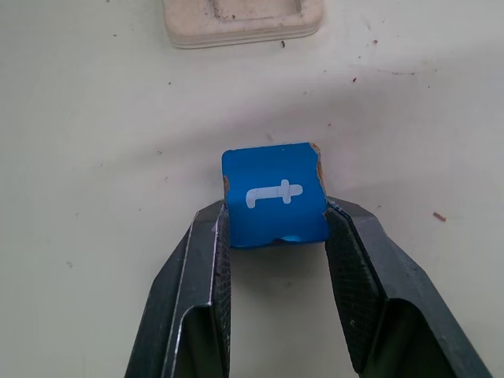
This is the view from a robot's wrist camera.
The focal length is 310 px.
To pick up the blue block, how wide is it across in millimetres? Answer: Approx. 30 mm.
